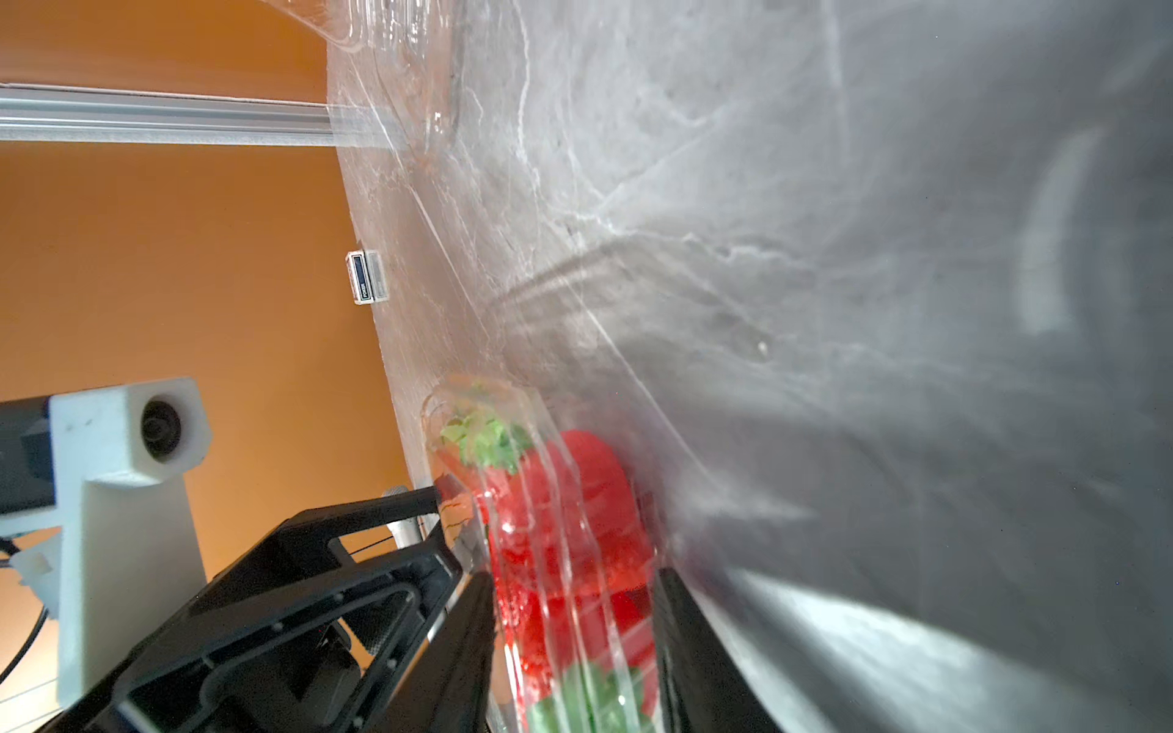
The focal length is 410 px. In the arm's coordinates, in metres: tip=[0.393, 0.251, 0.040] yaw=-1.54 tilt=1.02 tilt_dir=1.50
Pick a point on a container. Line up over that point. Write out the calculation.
Container: pixel (559, 546)
Spot straight below the gripper: (665, 543)
Error right in the picture: about -0.013 m
Error up in the picture: about 0.000 m
Picture right, in the arm's axes = (cos(yaw), sin(yaw)) = (cos(-1.54), sin(-1.54)) = (0.031, -1.000)
Picture up, in the arm's axes = (-sin(yaw), cos(yaw)) = (1.000, 0.031)
Move = error right * picture right + error up * picture up = -0.013 * (0.031, -1.000) + 0.000 * (1.000, 0.031) = (0.000, 0.013) m
Goal = tip + move = (0.393, 0.251) + (0.000, 0.013) = (0.393, 0.264) m
Length of the move = sqrt(0.000^2 + 0.013^2) = 0.013 m
Already lined up (within 0.02 m)? 0.013 < 0.02, so yes
